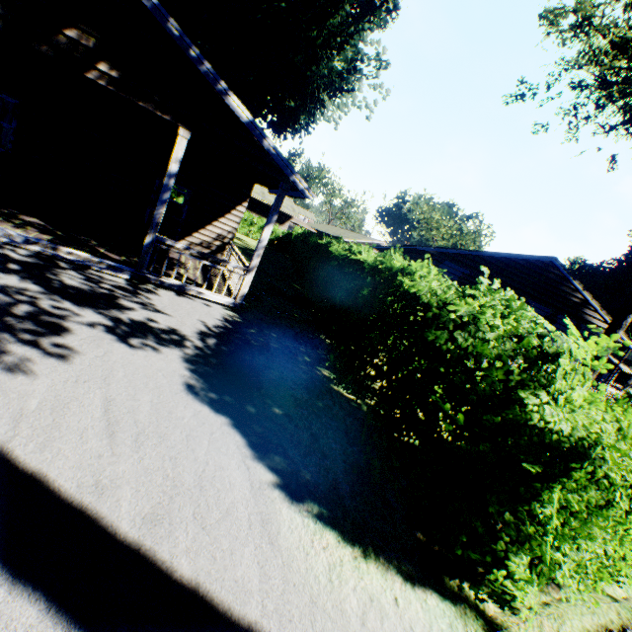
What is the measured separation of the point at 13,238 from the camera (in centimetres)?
650

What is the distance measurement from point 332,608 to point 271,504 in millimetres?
1021

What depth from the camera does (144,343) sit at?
5.14 metres

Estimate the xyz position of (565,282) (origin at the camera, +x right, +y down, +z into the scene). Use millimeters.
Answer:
(12859, -1706, 16297)

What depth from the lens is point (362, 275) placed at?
24.4ft

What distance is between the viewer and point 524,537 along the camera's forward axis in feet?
9.68

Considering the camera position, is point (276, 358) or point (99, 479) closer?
point (99, 479)

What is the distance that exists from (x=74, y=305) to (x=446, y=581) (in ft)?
21.3

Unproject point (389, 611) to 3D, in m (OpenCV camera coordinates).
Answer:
(0.65, 2.59, 2.77)

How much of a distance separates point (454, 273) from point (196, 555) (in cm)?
1665

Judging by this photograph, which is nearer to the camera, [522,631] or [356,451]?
[522,631]

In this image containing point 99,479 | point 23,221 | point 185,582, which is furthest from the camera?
point 23,221

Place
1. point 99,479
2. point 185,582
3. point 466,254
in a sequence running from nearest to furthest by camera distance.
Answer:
point 185,582, point 99,479, point 466,254

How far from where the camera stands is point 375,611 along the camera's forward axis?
2721 millimetres

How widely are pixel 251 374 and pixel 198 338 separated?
1.36 metres

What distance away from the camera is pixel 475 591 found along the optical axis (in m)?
3.16

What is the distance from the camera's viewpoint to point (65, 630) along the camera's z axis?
6.06 feet

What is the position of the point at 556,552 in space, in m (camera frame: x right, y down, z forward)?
(2.28, 2.24, 2.99)

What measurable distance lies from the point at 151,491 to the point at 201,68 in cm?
734

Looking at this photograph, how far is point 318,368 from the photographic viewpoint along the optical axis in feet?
24.2

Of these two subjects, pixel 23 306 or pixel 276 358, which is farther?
pixel 276 358

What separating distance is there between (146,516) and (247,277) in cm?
659

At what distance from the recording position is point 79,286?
237 inches
